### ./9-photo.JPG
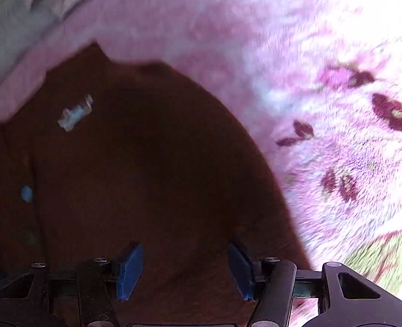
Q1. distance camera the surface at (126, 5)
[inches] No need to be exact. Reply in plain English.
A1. Estimated at 21 in.

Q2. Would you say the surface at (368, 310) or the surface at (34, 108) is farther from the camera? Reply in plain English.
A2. It's the surface at (34, 108).

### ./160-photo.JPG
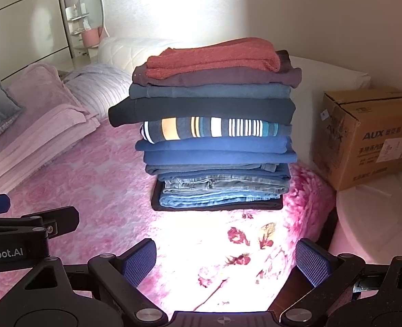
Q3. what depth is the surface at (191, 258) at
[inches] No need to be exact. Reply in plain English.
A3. Looks like 21 in.

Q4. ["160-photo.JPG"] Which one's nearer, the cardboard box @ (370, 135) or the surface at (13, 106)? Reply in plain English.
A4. Going with the cardboard box @ (370, 135).

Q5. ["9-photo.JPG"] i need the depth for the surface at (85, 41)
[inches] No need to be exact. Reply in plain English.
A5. That's 21 in.

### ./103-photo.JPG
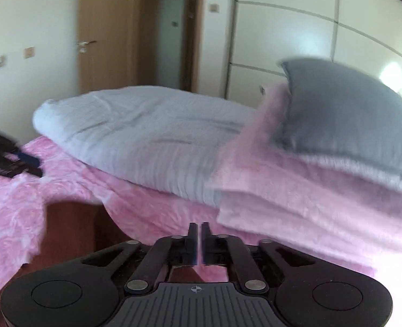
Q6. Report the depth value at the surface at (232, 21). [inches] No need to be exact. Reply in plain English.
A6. Approximately 64 in.

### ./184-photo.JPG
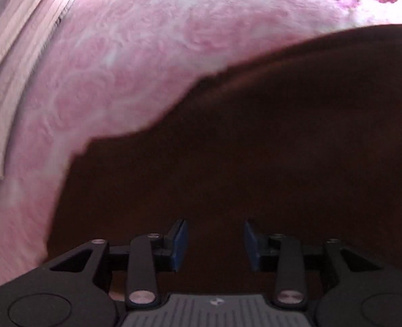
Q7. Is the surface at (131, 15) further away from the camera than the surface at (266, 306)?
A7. yes

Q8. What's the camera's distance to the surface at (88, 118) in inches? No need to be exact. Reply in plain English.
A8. The camera is 14 in from the surface at (88, 118).

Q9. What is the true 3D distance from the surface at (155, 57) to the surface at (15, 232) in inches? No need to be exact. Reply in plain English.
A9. It's about 16 in.

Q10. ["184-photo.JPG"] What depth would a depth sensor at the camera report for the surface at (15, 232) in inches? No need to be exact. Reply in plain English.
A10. I'd estimate 14 in.

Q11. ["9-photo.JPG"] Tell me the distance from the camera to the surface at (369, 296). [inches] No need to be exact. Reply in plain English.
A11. The surface at (369, 296) sits about 3 in away.

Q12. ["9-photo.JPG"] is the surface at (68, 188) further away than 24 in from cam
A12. no

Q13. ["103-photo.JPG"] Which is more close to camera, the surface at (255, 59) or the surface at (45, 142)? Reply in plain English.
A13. The surface at (45, 142), it seems.

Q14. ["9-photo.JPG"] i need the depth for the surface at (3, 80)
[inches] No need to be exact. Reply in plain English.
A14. It's roughly 25 in from the lens.

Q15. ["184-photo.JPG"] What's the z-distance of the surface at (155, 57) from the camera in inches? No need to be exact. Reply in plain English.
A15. That's 14 in.

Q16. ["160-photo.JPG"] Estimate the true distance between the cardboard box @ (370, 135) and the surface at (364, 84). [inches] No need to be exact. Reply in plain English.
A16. ~10 in

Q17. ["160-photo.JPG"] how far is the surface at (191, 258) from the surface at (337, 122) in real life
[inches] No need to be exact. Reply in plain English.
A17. 18 in or so.

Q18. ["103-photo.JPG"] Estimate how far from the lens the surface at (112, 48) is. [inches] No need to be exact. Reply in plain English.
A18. Approximately 70 in.

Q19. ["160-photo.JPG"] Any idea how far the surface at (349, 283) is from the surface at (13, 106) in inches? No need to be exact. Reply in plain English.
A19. Close to 42 in.

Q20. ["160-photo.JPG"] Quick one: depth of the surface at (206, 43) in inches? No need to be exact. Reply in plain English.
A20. 42 in from the camera.

